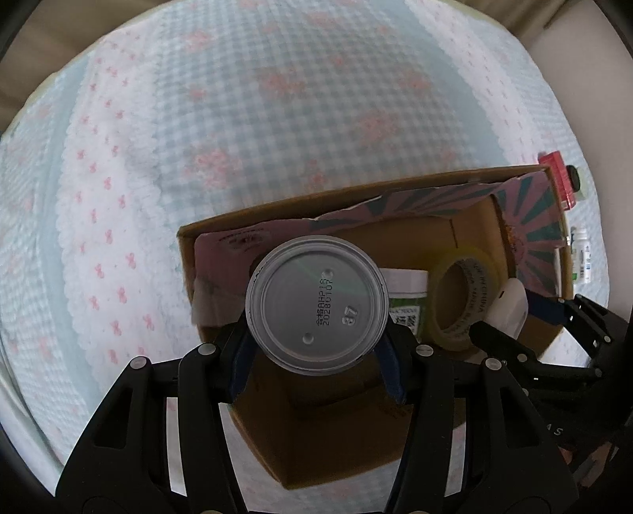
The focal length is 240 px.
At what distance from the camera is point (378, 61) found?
237 mm

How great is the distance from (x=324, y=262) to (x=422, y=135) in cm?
22.5

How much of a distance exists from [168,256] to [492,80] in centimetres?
53.9

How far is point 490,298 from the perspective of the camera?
0.192 metres

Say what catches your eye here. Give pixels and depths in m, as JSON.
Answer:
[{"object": "cardboard box", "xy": [190, 253], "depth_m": 0.105}, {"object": "round metal can", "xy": [316, 302], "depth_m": 0.085}]

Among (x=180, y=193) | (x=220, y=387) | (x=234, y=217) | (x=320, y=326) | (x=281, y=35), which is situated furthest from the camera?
(x=281, y=35)

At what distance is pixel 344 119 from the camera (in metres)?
0.222

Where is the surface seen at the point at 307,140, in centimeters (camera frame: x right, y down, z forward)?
(-1.0, -9.6, 21.5)

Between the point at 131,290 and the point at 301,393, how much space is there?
0.610ft

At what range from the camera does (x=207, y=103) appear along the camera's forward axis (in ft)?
0.671

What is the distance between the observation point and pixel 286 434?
0.140 m

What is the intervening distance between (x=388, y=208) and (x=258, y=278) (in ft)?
0.360

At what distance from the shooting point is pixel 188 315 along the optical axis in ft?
0.611

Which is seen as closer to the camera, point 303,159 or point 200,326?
point 200,326

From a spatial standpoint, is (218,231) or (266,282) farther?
(218,231)

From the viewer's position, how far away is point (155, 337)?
17.8cm

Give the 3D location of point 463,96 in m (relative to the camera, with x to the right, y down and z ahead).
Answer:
(0.204, -0.206, 0.253)

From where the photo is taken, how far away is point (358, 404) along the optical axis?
177 millimetres
